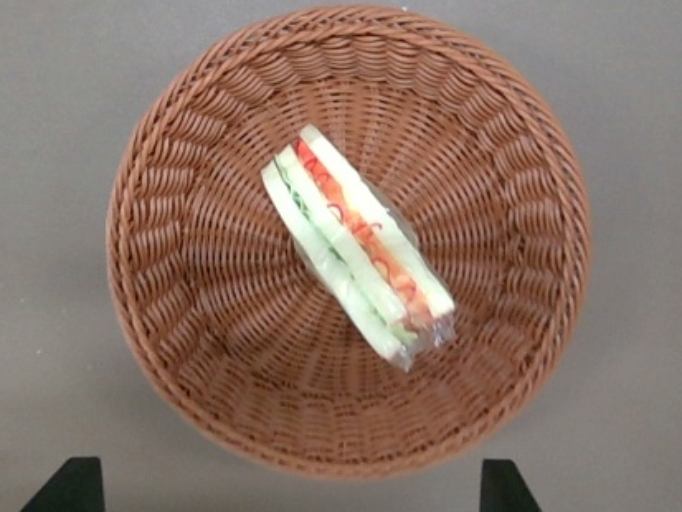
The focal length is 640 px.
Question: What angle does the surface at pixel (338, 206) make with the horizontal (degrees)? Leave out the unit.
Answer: 46

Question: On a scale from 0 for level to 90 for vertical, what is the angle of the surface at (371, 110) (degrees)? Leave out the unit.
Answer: 9

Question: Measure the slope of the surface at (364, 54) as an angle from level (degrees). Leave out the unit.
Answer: 64

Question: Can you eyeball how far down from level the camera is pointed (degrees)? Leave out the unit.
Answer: 78

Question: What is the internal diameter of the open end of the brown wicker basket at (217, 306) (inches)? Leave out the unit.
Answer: 10.8

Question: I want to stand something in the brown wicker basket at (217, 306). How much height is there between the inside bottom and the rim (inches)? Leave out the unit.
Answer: 1.8

